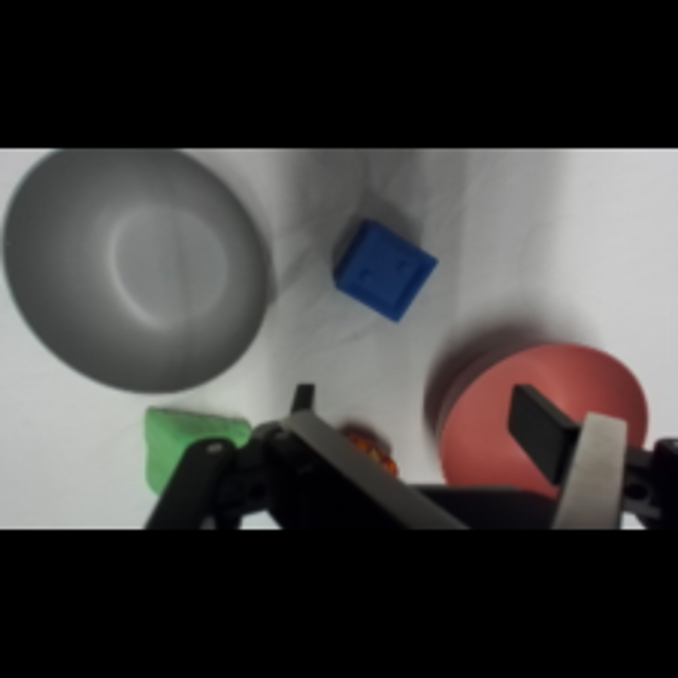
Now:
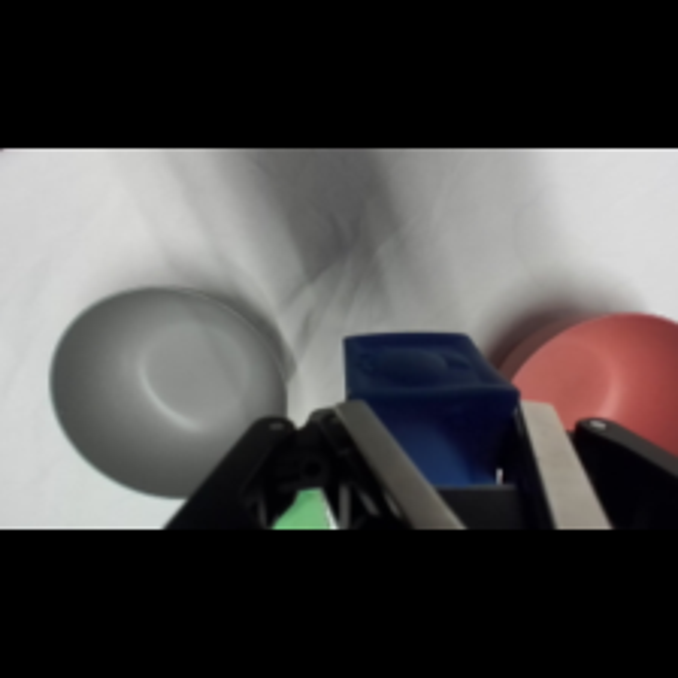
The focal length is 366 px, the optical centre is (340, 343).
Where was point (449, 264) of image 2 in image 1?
[454, 253]
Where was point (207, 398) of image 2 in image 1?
[172, 298]
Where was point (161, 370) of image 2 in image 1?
[133, 252]
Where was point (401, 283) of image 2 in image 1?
hidden
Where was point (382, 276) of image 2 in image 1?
hidden
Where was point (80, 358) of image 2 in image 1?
[50, 199]
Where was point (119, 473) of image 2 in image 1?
[51, 338]
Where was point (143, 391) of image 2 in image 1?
[105, 267]
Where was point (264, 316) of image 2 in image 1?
[262, 236]
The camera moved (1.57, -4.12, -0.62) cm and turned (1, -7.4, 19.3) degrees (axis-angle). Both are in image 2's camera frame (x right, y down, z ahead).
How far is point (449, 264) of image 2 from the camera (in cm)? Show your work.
Match in image 1: (454, 253)
Lens distortion: small
With the camera's turn undone = (454, 253) rotated by (-1, 7.4, -19.3) degrees = (469, 214)
Parallax in y = 214 - 264 = -50 px
Pixels from centre = 214 - 343 = -129 px
Depth = (focal length × move down - pixels from centre × move ahead) / parallax = (366 × (-4.12) - (-129) × (-0.62)) / (-50) = (-1507.92 - 79.98) / (-50) = -1587.9 / (-50) = 31.8 cm
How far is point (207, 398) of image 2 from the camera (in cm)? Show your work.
Match in image 1: (172, 298)
Lens distortion: small
With the camera's turn undone = (172, 298) rotated by (-1, 7.4, -19.3) degrees = (222, 354)
Parallax in y = 354 - 398 = -44 px
Pixels from centre = 354 - 343 = 11 px
Depth = (focal length × move down - pixels from centre × move ahead) / parallax = (366 × (-4.12) - 11 × (-0.62)) / (-44) = (-1507.92 - (-6.82)) / (-44) = -1501.1 / (-44) = 34.1 cm
